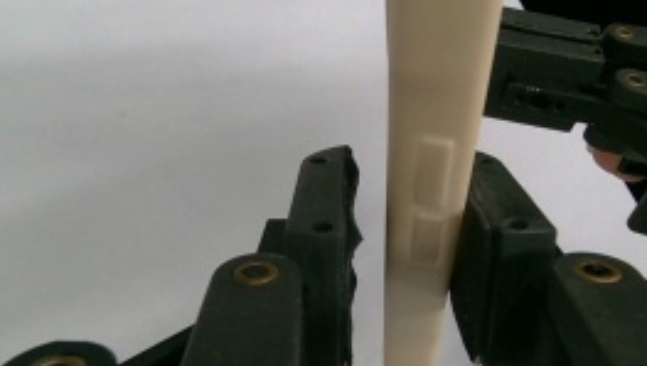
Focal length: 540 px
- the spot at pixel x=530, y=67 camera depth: 0.134 metres
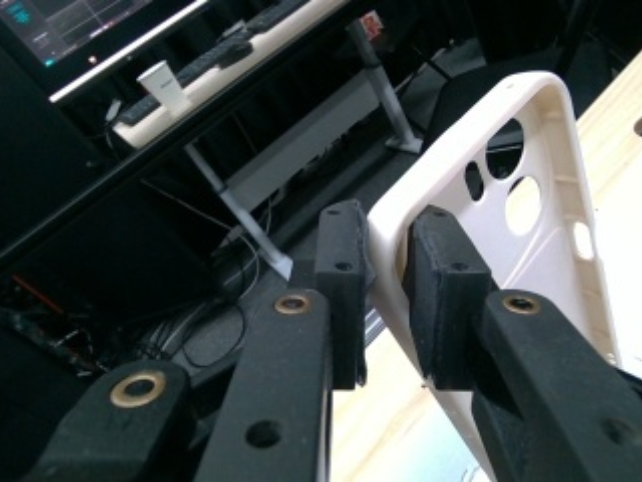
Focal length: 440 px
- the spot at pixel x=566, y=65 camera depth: 0.662 metres
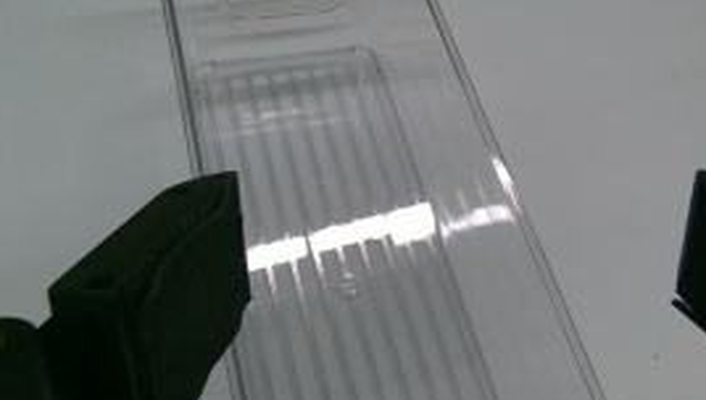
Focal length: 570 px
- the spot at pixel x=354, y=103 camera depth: 0.285 metres
